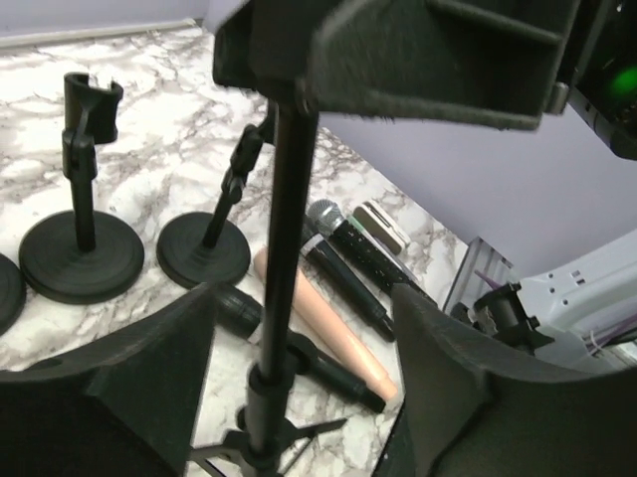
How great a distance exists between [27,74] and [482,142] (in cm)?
70.5

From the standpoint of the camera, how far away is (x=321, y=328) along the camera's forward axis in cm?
46.4

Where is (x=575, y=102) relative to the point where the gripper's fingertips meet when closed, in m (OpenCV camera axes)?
(0.150, -0.098, 0.069)

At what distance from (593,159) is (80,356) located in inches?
29.68

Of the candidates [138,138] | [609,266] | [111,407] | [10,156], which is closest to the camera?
[111,407]

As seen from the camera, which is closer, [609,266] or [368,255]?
[609,266]

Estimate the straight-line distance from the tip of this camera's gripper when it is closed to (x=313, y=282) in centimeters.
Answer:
38.4

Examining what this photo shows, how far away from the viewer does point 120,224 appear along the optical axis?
0.432 m

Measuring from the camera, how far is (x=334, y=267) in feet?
1.717

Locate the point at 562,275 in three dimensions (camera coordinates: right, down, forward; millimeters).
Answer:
(269, 36, 432)

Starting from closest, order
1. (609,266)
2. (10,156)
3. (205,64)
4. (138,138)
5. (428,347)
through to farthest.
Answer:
1. (428,347)
2. (609,266)
3. (10,156)
4. (138,138)
5. (205,64)

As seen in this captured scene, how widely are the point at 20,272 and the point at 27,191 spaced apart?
112mm

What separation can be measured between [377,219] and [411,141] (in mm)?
208

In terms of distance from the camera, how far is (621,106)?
0.188 metres

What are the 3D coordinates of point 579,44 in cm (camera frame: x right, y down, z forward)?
(7.6, -5.9, 11.4)

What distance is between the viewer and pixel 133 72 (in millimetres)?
622

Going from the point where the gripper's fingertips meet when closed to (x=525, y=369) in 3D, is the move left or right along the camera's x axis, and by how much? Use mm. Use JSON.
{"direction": "right", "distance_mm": 44}

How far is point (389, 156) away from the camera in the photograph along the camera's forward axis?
780mm

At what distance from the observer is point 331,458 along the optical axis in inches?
15.81

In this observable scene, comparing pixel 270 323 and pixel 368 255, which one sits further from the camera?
pixel 368 255

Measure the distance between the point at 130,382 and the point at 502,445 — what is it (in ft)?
0.237

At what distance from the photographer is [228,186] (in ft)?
1.227

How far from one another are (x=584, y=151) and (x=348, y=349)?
51.1 cm

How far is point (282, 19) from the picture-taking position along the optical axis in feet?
0.249

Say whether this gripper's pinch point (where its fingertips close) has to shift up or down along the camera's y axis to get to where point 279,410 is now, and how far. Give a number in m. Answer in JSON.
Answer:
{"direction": "down", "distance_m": 0.052}

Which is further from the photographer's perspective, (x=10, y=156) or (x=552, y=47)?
(x=10, y=156)

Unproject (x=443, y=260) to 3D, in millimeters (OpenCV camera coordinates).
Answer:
(218, 31, 698)
